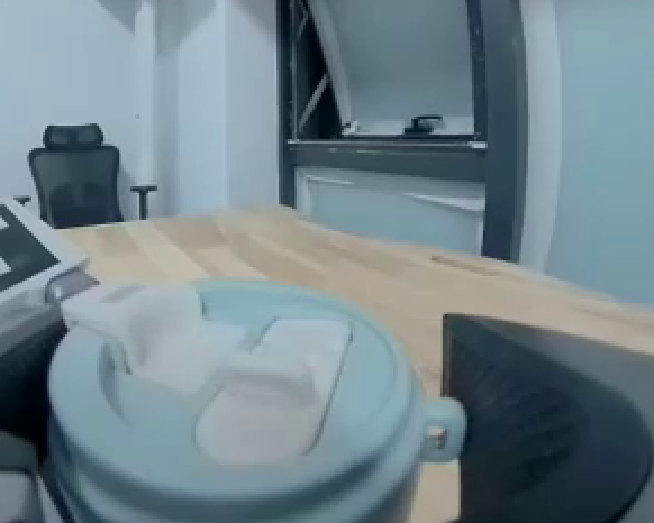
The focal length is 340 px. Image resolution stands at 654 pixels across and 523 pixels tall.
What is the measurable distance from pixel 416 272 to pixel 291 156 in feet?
3.259

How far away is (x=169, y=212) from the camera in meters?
1.872

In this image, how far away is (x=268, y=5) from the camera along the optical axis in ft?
3.726

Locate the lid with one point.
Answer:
[234,425]

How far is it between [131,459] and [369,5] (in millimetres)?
1433

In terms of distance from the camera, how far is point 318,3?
1177mm

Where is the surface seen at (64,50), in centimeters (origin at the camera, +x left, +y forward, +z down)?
(158.2, 136.2, -119.5)

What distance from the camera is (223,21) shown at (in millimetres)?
1050

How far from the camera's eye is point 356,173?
123.1 cm

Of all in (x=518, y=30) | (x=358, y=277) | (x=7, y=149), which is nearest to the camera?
(x=358, y=277)

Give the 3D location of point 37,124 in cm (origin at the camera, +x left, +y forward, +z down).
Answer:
(170.2, 141.6, -70.7)

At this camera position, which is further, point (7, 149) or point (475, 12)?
point (7, 149)

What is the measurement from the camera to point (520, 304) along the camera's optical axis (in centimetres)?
47.2

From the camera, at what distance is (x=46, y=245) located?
0.487ft

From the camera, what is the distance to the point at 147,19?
1285mm

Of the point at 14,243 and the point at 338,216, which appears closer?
the point at 14,243

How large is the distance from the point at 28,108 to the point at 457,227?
2.265m

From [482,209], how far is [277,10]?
3.751ft
